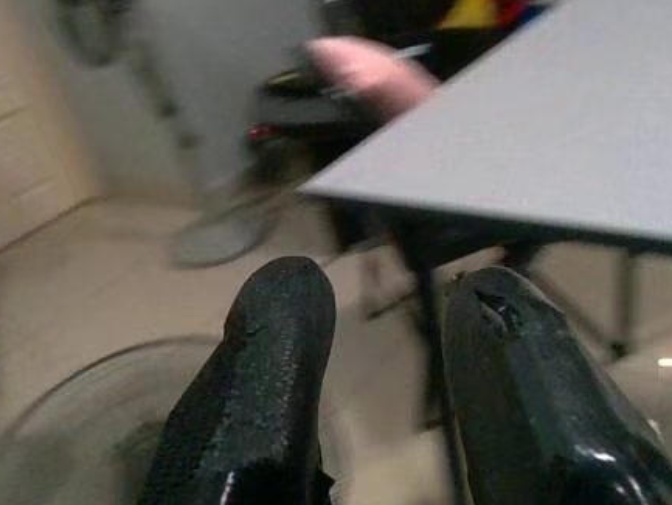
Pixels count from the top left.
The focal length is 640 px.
Q1. Give me the range from the camera to the point at (421, 291). Answer in millimeters. Return JSON.
A1. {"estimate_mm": 648}

Q2. Give me the range from the camera to the point at (484, 72). Answer in millimeters. Return JSON.
A2. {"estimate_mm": 761}

Q3. Give me the range from the camera to the point at (196, 406). Answer in millimeters. Return JSON.
A3. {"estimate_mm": 67}

Q4. Give me the range from the camera to the point at (78, 400). Answer in millimeters. Return JSON.
A4. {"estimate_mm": 731}

Q5. Give me the range from the camera to the point at (647, 440). Answer in millimeters. Return JSON.
A5. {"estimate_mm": 64}

Q6. Give me the range from the camera to the point at (337, 67). Answer in millimeters. Return JSON.
A6. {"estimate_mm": 995}

Q7. Give me the range from the camera to the point at (44, 400). Answer in millimeters. Return JSON.
A7. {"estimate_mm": 707}

Q8. If you measured straight from the point at (196, 406) to the point at (337, 67) with a ruler, what would you get, in millimeters? Return JSON.
A8. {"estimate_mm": 978}

